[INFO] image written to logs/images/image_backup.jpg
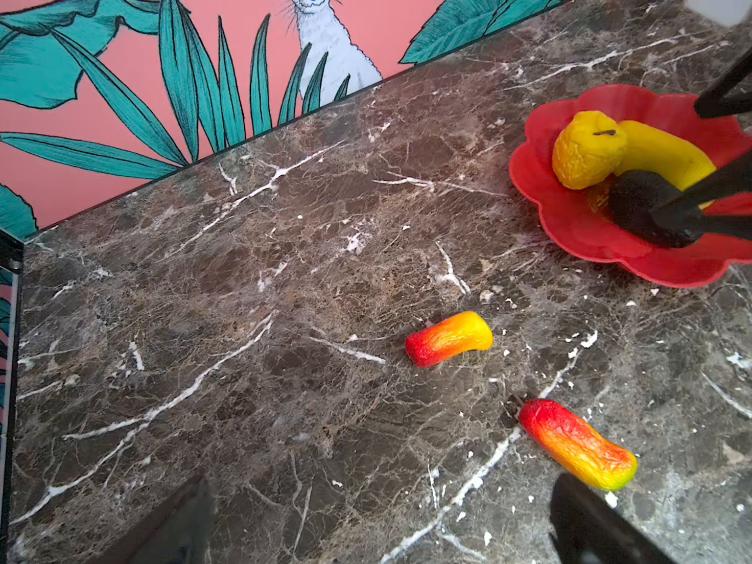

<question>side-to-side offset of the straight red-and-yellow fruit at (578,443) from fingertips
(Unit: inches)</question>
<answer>Right 6.1 inches</answer>
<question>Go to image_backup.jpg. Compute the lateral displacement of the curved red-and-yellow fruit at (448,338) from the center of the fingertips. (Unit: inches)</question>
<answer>Right 2.6 inches</answer>
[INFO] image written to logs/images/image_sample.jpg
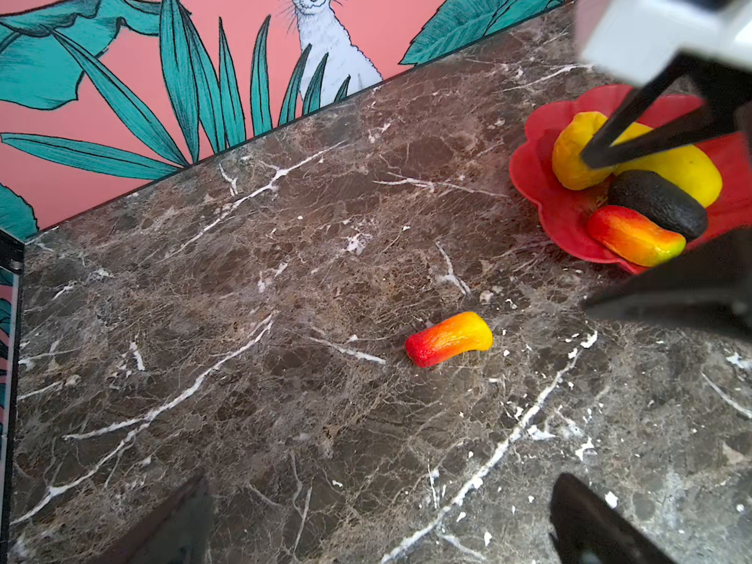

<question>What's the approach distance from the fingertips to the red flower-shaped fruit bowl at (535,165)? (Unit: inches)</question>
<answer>14.4 inches</answer>
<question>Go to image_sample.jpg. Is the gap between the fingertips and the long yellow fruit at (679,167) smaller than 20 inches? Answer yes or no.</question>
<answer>Yes</answer>
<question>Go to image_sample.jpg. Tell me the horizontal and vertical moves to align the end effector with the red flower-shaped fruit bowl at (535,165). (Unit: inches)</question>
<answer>Right 7.4 inches; up 1.4 inches</answer>
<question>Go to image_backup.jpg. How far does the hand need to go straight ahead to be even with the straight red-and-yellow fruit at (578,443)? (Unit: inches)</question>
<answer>4.9 inches</answer>
